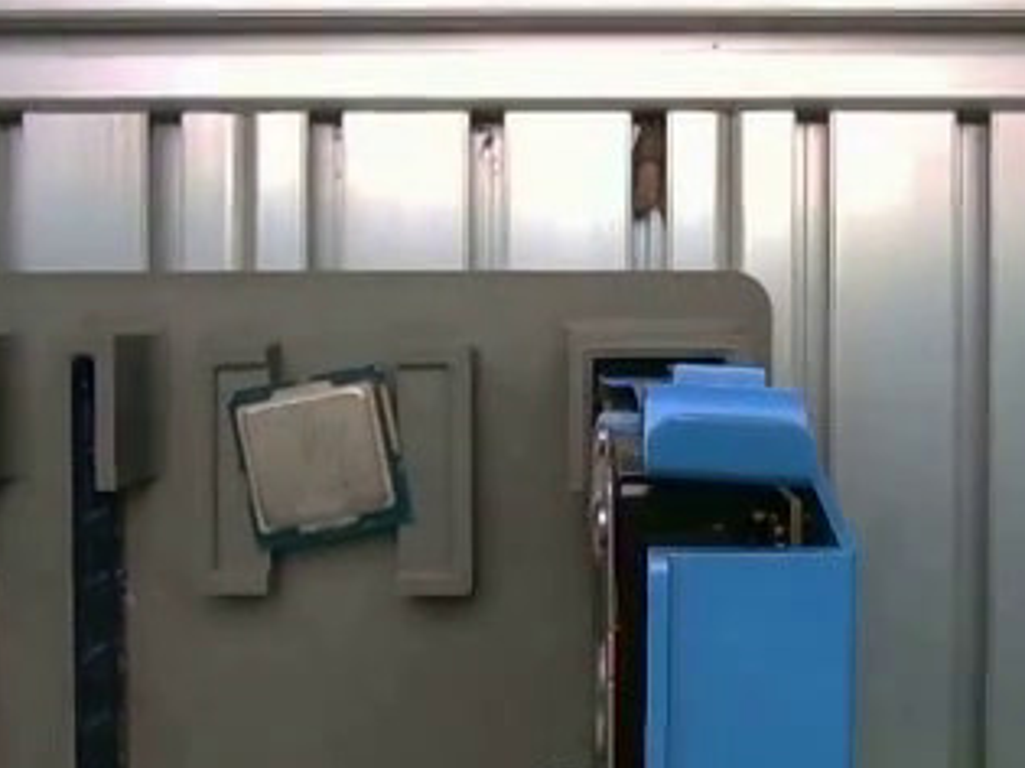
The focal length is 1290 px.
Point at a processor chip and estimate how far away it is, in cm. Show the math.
Pixel: (320, 453)
Edges: (306, 383), (336, 539)
Size in the image = √((336 − 306)² + (539 − 383)²) = 159 px
Physical size ≈ 3.7 cm
Depth = focal length × physical size / size in the image = 1290 × 3.7 / 159 = 30.0 cm
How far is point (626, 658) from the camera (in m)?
0.125
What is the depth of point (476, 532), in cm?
30.9
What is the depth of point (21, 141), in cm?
31.7
